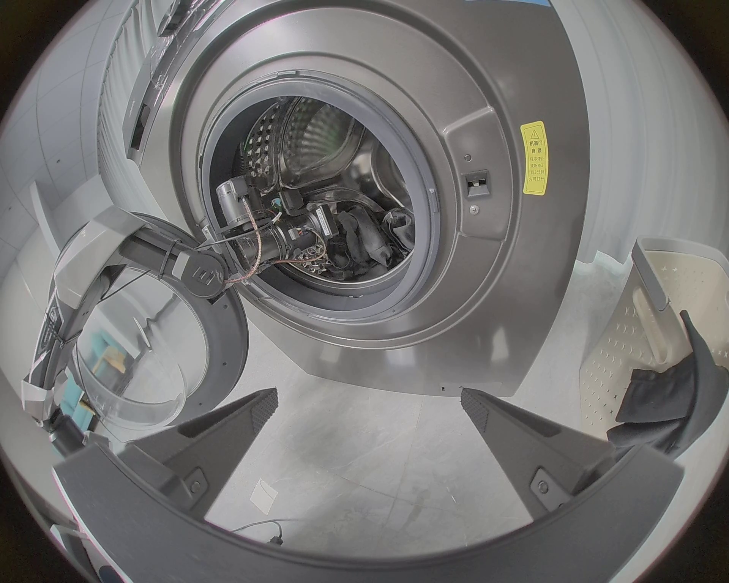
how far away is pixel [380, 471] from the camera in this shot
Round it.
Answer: About 33 cm
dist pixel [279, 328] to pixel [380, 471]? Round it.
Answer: About 39 cm
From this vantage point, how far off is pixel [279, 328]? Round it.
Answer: About 42 cm
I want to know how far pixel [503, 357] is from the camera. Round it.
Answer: About 26 cm
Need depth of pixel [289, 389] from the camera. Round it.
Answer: About 57 cm
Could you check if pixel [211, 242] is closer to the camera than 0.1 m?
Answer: No
